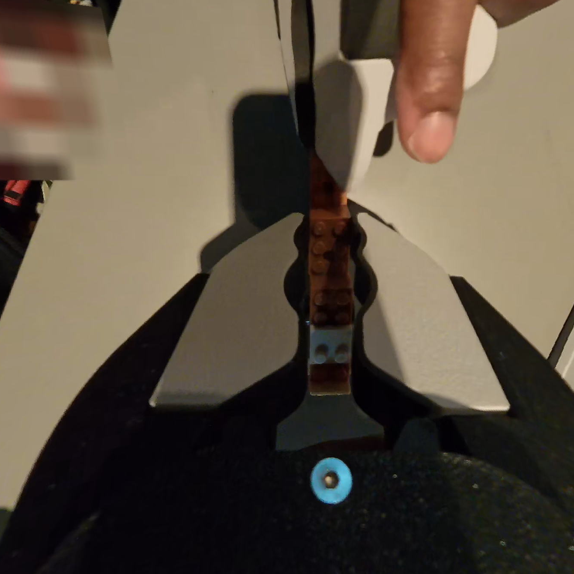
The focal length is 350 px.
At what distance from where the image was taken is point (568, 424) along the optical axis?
0.194ft

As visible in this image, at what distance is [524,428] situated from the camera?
0.195 feet

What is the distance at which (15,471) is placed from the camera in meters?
0.19

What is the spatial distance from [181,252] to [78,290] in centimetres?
5.0

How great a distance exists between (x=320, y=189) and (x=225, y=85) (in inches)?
2.69

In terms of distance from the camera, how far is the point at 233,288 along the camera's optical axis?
0.09 m

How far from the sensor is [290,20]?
0.11 meters

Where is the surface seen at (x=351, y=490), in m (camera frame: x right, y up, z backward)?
(0.010, -0.028, -0.052)

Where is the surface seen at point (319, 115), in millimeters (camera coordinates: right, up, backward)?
(11, 58, -108)

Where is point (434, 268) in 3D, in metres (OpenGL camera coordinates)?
(0.043, 0.006, -0.094)

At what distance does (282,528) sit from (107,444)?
33 millimetres

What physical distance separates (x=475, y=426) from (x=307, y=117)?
0.12 metres

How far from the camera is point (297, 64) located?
0.392 feet

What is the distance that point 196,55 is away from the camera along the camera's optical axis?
149mm

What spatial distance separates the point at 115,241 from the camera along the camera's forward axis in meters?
0.17

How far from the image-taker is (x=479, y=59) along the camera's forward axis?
0.10 m

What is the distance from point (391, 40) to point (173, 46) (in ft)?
0.37
